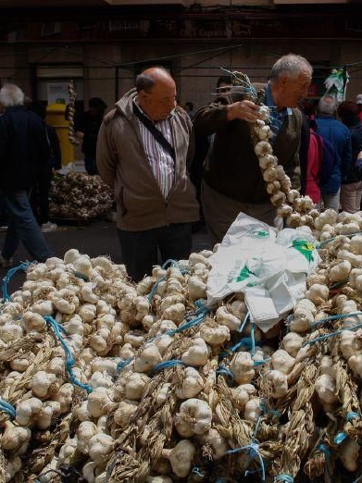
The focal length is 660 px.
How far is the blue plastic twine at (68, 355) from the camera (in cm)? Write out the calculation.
Opposite edges: (47, 315), (84, 391)
Actual span ≈ 26.1 cm
Apparent span = sqrt((84 - 47)^2 + (391 - 315)^2) = 85 px
Distance from the camera = focal length * actual span / apparent span = 660 * 26.1 / 85 = 202.7 cm
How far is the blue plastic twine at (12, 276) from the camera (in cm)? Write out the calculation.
Opposite edges: (30, 261), (3, 302)
Actual span ≈ 19.6 cm
Apparent span = sqrt((30 - 3)^2 + (302 - 261)^2) = 49 px
Distance from the camera = focal length * actual span / apparent span = 660 * 19.6 / 49 = 264.0 cm
